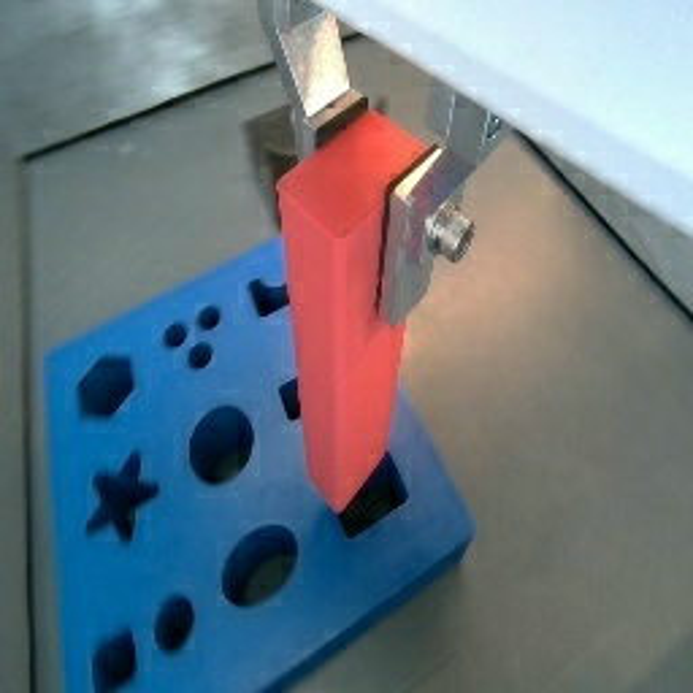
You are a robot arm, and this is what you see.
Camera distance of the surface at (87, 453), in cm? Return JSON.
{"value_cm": 28.0}
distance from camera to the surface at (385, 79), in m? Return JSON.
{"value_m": 0.546}
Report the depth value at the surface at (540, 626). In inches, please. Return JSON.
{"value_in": 10.5}
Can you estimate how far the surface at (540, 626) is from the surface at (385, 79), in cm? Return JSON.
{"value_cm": 48.7}
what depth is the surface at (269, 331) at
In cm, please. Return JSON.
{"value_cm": 31.7}
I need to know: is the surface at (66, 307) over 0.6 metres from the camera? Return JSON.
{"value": false}
